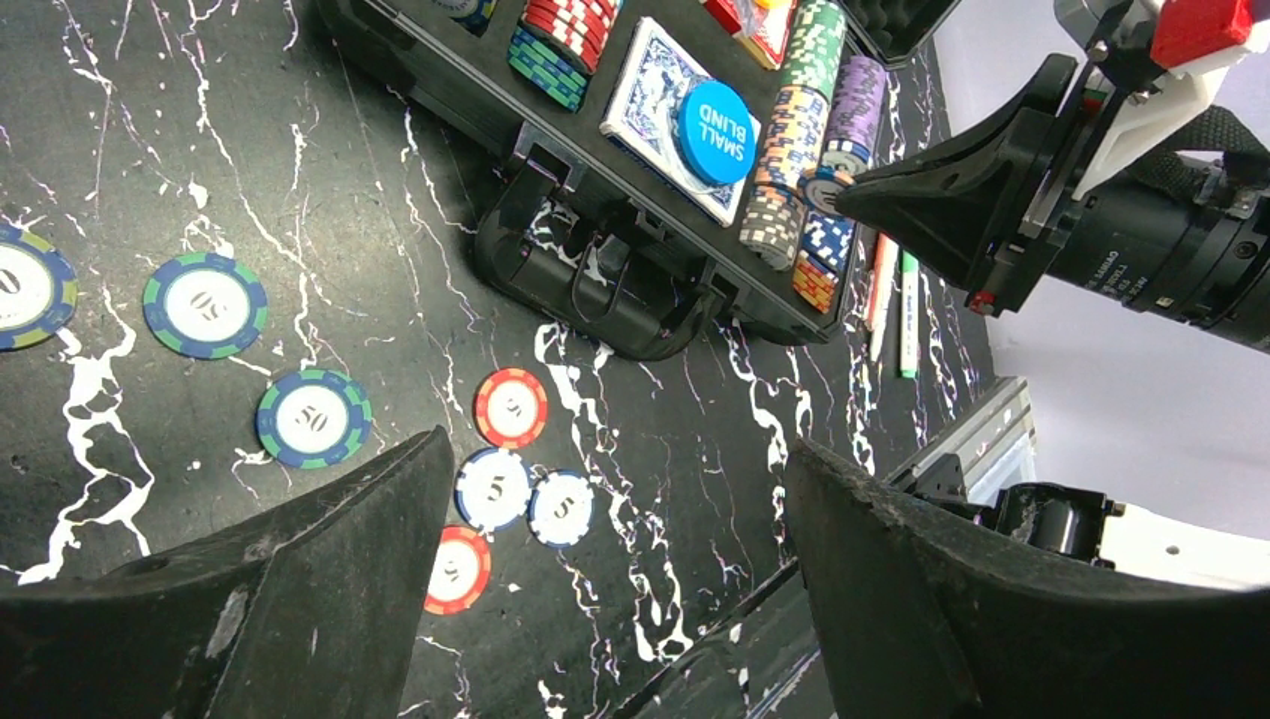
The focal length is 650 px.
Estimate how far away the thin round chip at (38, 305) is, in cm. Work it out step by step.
True size ≈ 3.4 cm
Opposite edges: (38, 237), (38, 342)
Size in the image = 342 - 237 = 105 px
Depth = focal length × true size / size in the image = 650 × 3.4 / 105 = 21.0 cm
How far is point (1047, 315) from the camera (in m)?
0.686
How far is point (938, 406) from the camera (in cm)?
61.1
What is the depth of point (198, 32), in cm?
24.4
